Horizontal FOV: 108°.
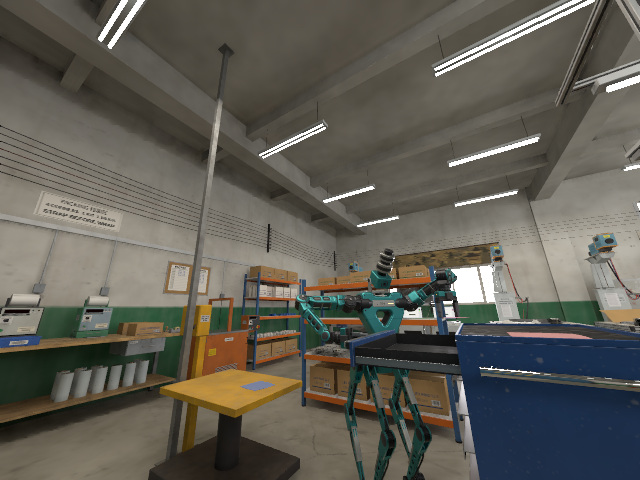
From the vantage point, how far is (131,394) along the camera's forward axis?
3.17m

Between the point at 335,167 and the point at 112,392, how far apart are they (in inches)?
201.35

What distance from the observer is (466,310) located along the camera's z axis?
6534 millimetres

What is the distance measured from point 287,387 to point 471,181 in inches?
240.67

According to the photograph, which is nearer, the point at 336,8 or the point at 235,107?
the point at 336,8

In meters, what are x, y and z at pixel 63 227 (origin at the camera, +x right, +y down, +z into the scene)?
(-3.172, -0.155, 2.874)

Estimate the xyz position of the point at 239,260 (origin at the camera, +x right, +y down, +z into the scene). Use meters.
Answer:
(-1.773, 0.452, 5.118)

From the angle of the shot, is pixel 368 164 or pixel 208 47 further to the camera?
pixel 368 164

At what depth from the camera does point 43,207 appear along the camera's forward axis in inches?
109.64

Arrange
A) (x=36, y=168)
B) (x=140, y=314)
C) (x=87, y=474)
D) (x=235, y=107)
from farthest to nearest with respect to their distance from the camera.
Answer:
(x=235, y=107), (x=140, y=314), (x=36, y=168), (x=87, y=474)

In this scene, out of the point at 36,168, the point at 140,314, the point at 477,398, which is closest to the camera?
the point at 477,398

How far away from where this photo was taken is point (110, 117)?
3.52 meters

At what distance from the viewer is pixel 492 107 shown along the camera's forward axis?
3.83 meters

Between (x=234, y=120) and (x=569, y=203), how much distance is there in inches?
320.05

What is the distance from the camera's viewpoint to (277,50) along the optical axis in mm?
2933

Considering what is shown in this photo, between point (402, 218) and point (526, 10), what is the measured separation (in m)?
5.86

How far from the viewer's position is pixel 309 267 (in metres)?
7.41

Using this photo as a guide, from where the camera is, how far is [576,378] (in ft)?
1.75

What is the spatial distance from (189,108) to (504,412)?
414.8cm

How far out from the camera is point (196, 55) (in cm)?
297.2

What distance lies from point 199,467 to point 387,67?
14.086 feet

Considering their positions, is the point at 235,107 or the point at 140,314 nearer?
the point at 140,314

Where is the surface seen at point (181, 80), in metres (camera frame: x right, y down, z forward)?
(-1.896, -2.184, 3.181)
